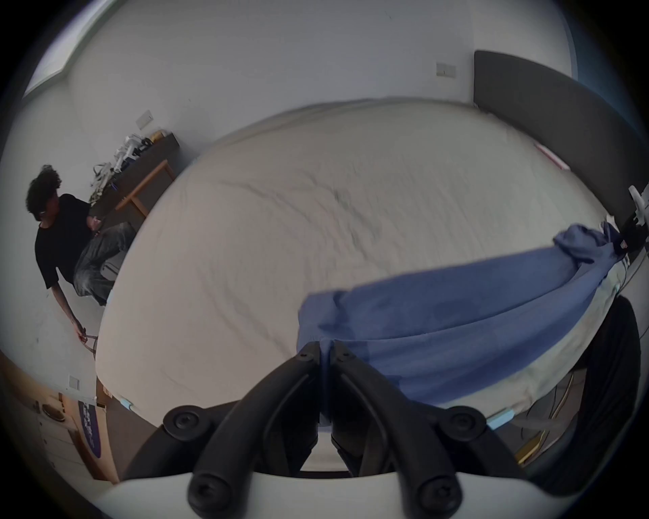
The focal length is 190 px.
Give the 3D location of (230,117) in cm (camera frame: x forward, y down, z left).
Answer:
(95.9, -96.5, 63.8)

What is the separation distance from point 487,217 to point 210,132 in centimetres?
157.8

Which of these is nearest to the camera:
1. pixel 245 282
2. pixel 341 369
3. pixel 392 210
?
pixel 341 369

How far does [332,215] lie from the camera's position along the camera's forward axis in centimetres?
33.4

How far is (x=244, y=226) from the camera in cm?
36.8

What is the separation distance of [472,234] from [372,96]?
123.5 centimetres

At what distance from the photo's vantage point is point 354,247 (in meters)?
0.28

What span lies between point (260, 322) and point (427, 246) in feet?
0.86

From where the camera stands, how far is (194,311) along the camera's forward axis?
0.891ft

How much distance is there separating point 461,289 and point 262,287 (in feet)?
0.90

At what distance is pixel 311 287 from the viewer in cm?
26.0

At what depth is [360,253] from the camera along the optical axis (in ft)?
0.91

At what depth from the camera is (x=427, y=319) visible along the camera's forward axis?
18.7 cm

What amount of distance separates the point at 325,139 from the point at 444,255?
1.787 feet

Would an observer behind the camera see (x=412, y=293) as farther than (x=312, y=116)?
No

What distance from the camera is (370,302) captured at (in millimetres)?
221

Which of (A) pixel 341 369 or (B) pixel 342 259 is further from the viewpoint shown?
(B) pixel 342 259

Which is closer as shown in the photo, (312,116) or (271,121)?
(312,116)

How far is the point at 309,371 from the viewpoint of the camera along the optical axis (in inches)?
3.04

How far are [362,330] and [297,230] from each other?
205 millimetres

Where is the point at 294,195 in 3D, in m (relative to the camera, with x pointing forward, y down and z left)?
(0.394, -0.139, 0.065)

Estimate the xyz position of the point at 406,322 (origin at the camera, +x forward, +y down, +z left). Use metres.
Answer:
(0.192, 0.068, -0.089)

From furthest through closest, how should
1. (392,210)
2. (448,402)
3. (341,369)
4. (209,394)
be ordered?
(392,210) → (209,394) → (448,402) → (341,369)
